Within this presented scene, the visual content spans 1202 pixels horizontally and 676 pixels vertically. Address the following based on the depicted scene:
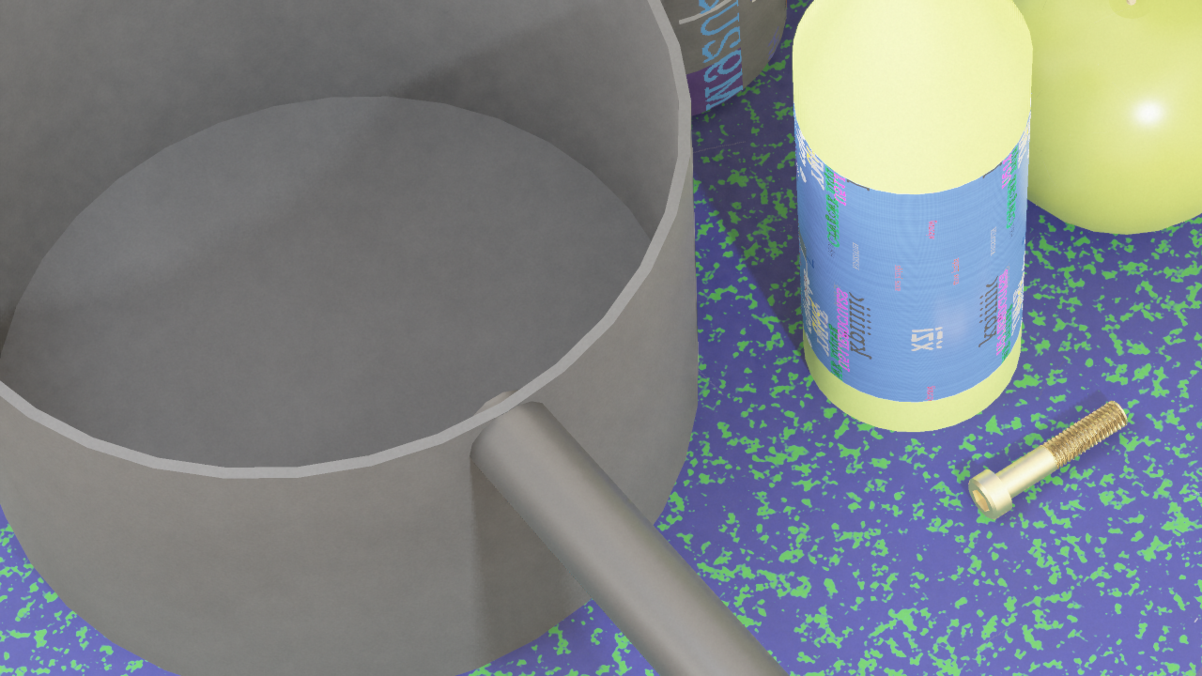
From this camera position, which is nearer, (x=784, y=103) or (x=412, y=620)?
(x=412, y=620)

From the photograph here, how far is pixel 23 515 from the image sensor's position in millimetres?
1072

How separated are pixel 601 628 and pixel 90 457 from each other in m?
0.160

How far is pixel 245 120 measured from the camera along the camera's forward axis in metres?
1.180

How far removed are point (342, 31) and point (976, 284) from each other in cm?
20.5

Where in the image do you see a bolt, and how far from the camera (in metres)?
[1043,460], 1.096 metres

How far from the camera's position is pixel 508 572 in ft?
3.450

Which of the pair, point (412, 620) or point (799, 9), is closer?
point (412, 620)

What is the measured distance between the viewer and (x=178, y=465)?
98.7 cm

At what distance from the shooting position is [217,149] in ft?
3.855

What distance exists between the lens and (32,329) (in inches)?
45.10

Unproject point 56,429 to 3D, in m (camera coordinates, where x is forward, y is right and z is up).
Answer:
(0.995, -0.129, -0.022)

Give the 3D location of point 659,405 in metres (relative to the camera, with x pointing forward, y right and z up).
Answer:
(1.064, 0.015, -0.017)

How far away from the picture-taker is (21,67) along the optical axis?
1.106 m

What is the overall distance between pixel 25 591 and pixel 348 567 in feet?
0.401

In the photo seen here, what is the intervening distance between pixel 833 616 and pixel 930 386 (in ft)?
0.216

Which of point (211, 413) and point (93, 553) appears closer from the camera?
point (93, 553)

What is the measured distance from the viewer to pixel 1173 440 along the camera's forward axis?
1108 mm
